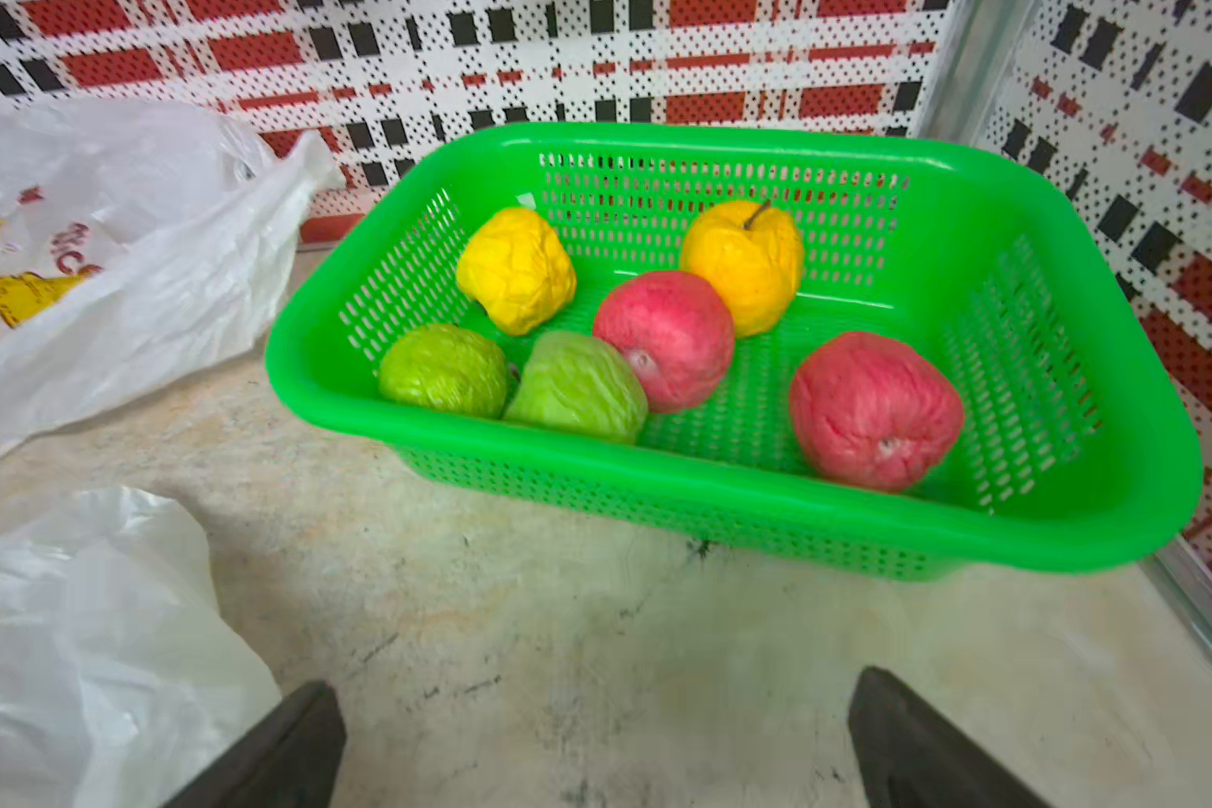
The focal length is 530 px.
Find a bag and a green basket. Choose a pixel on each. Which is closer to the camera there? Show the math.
Bag: at (72, 256), depth ≈ 37.3 cm
Green basket: at (950, 249), depth ≈ 31.8 cm
Depths: 31.8 < 37.3
Closer: green basket
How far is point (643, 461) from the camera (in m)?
0.192
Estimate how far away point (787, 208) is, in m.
0.357
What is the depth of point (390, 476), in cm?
32.0
